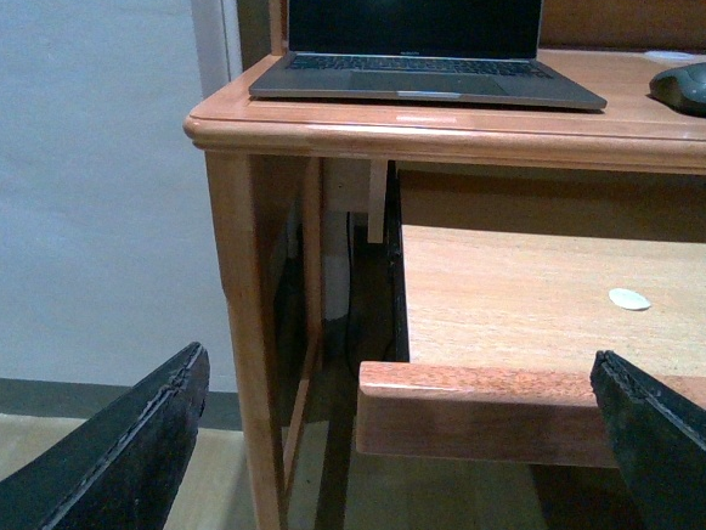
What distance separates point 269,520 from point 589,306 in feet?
1.78

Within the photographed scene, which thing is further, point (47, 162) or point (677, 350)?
point (47, 162)

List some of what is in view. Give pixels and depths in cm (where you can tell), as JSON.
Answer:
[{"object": "desk leg", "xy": [250, 331], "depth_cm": 46.4}, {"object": "laptop", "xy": [418, 27]}, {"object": "small white round disc", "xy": [631, 299], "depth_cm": 31.1}, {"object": "pull-out shelf", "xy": [540, 317], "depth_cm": 29.1}]

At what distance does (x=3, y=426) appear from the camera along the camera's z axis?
3.090 feet

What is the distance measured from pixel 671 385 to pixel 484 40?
45.0 centimetres

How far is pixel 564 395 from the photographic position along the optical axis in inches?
8.48

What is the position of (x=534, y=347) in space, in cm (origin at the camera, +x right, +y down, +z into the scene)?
(10.1, 4.6, 26.8)

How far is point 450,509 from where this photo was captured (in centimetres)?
86.8

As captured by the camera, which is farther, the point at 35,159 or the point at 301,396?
the point at 301,396

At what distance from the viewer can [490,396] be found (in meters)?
0.21

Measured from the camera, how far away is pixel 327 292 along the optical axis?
3.316 feet

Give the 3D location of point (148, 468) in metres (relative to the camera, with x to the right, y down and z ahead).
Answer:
(-0.033, 0.033, 0.077)

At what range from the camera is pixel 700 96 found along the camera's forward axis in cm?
39.2

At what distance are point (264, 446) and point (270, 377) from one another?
11.1 centimetres

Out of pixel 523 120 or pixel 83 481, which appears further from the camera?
pixel 523 120

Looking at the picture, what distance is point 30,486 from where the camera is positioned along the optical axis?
0.06 meters

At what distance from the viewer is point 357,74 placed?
1.468 feet

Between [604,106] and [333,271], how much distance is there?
657 mm
